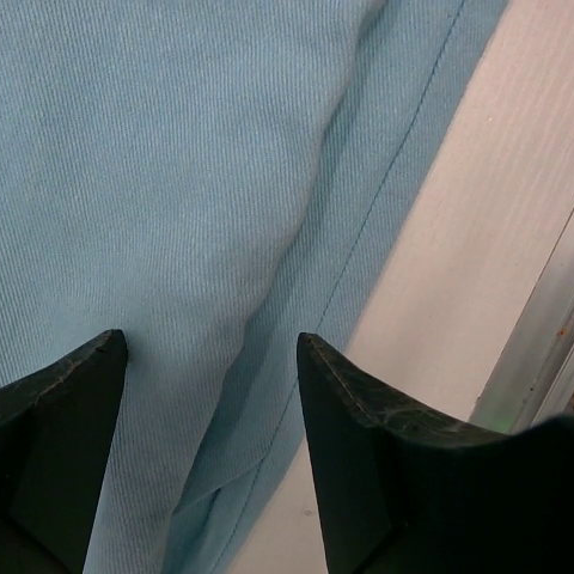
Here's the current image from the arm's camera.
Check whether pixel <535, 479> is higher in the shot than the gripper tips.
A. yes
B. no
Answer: B
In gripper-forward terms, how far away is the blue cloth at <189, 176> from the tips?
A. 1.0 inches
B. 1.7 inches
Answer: B
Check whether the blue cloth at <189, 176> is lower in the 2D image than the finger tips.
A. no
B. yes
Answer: A
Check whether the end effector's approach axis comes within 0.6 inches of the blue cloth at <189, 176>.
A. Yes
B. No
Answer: B
